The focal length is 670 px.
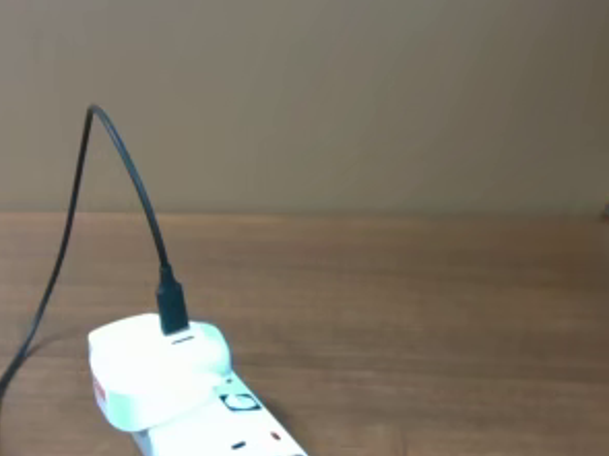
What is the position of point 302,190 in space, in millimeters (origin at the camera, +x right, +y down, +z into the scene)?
(-2, -36, 650)

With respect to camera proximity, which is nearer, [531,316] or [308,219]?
[531,316]

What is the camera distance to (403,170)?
2.112 ft

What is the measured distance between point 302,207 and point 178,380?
34.3 cm

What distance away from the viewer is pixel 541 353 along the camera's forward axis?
17.63 inches

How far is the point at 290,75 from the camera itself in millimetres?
601

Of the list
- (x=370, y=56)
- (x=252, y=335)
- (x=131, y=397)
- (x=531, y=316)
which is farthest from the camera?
(x=370, y=56)

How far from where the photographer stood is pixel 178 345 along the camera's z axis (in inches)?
13.55

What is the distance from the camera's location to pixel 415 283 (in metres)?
0.532

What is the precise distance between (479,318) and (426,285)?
5.7 cm

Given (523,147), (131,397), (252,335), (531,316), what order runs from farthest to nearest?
1. (523,147)
2. (531,316)
3. (252,335)
4. (131,397)

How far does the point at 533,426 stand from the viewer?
383 millimetres

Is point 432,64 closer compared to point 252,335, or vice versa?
point 252,335

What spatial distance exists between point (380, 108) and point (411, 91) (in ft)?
0.102

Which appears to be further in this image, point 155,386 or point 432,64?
point 432,64

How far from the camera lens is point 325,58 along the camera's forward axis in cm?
59.6

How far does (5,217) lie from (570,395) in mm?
510

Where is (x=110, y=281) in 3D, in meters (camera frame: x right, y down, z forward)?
(-0.152, 0.042, 0.521)

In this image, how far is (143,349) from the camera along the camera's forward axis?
342mm

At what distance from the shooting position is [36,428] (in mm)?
370

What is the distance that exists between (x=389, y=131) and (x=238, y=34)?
6.43 inches

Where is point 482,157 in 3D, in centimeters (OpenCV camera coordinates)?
(16.8, -6.7, 64.1)

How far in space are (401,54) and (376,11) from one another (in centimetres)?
4.4
